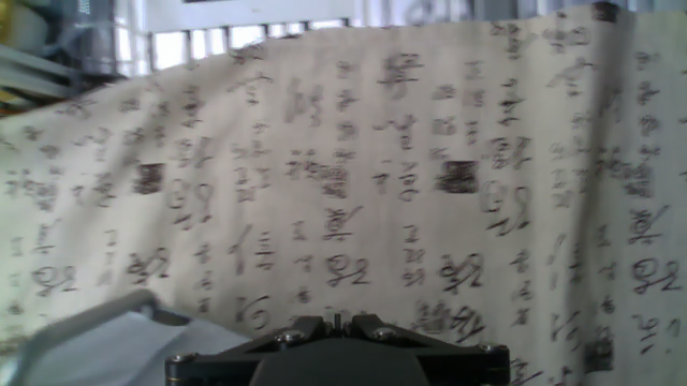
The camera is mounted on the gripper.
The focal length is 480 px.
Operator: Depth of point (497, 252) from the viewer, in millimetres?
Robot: 445
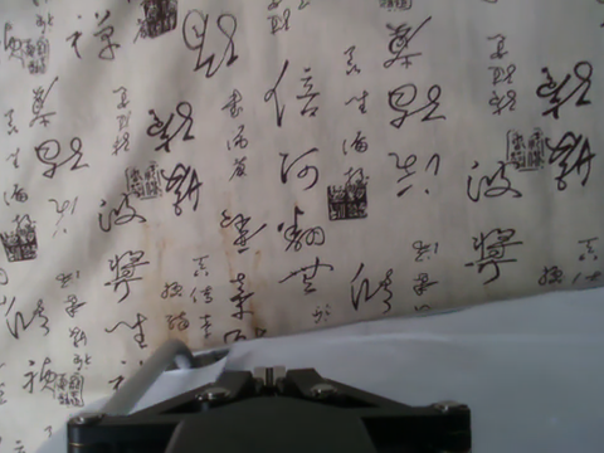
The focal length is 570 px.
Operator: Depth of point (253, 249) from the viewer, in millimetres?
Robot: 469
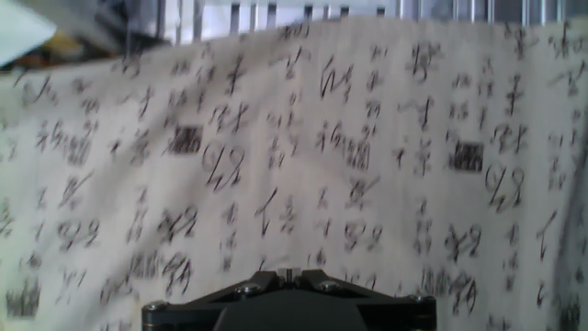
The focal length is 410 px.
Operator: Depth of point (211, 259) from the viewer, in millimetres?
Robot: 431
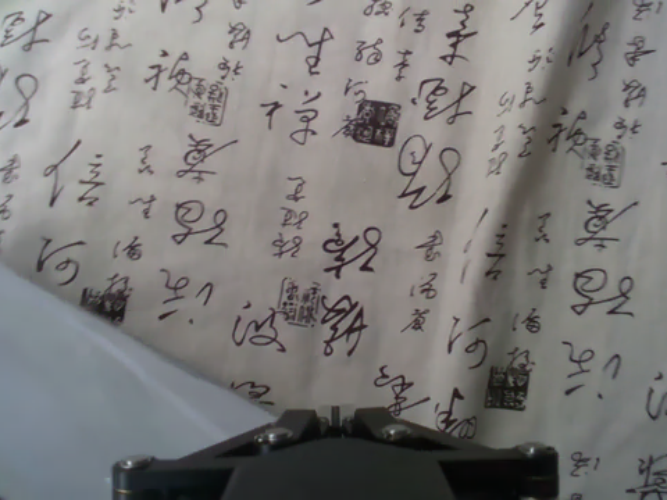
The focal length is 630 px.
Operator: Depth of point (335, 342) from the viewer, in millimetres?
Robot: 426
